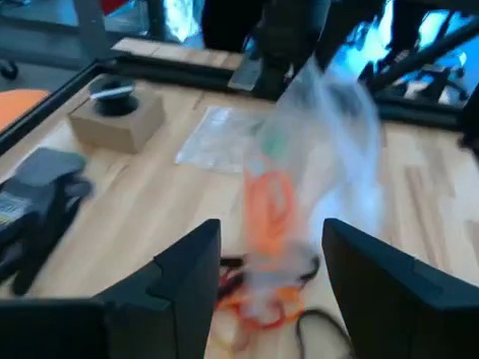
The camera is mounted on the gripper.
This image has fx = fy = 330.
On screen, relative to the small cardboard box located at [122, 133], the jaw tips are lower.
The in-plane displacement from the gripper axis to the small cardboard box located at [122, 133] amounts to 192 mm left and 47 mm down.
